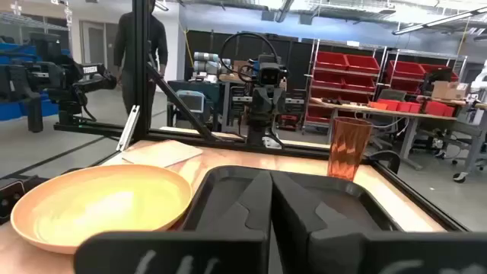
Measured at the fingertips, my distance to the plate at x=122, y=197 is 41.5 cm.
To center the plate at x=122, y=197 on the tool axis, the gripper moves 23.2 cm left and 20.0 cm down.
